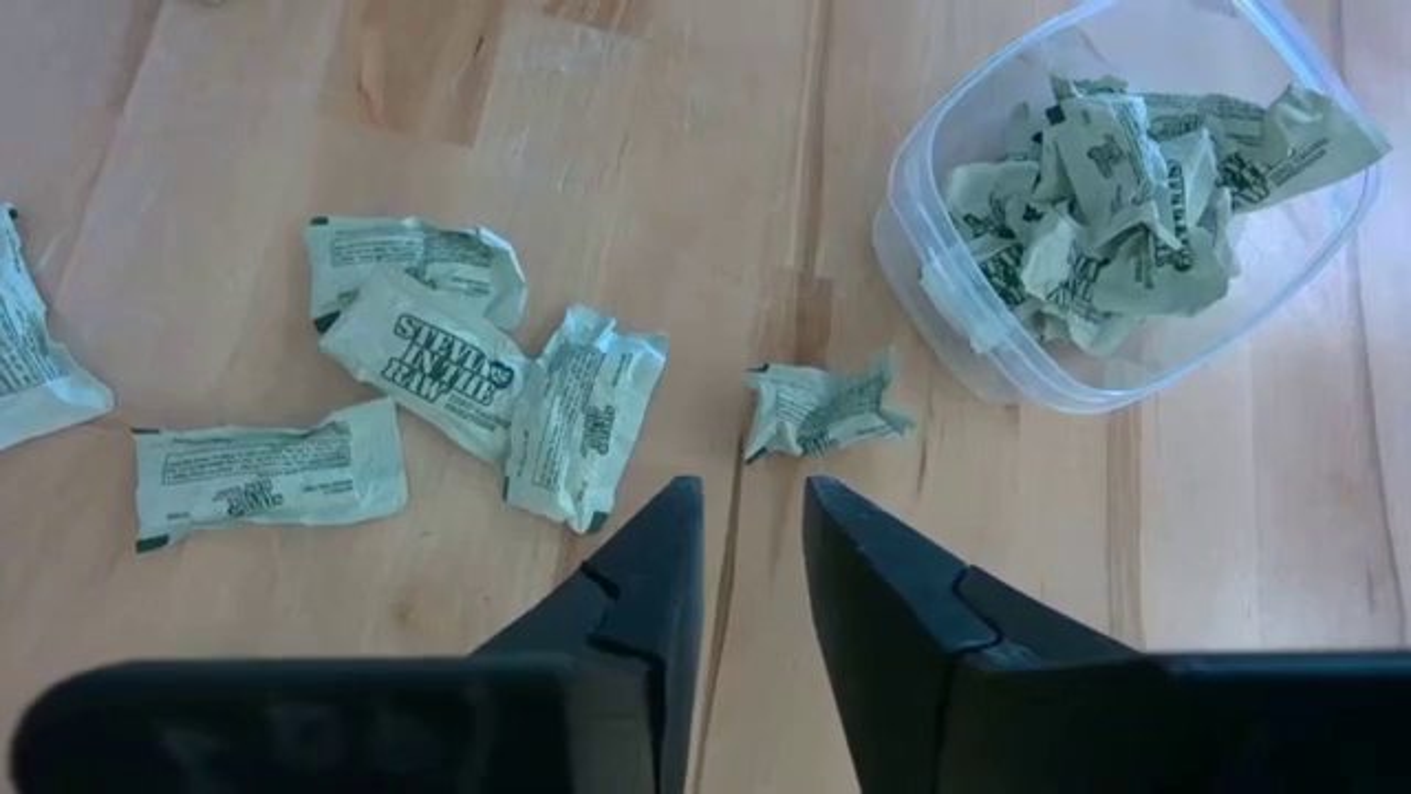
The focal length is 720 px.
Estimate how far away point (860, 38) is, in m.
0.235
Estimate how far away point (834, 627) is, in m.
0.092
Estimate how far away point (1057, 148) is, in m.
0.213
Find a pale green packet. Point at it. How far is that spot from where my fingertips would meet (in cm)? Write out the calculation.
Where the fingertips would meet: pixel (769, 517), depth ≈ 10.9 cm
Pale green packet: pixel (821, 409), depth ≈ 19.7 cm
Ahead = object depth - fingertip depth = 19.7 - 10.9 = 8.8 cm
Right of the fingertips ≈ 2.3 cm
Down from the fingertips ≈ -1.5 cm
Distance = sqrt(ahead^2 + right^2 + down^2) = sqrt(8.8^2 + 2.3^2 + (-1.5)^2) = 9.2 cm
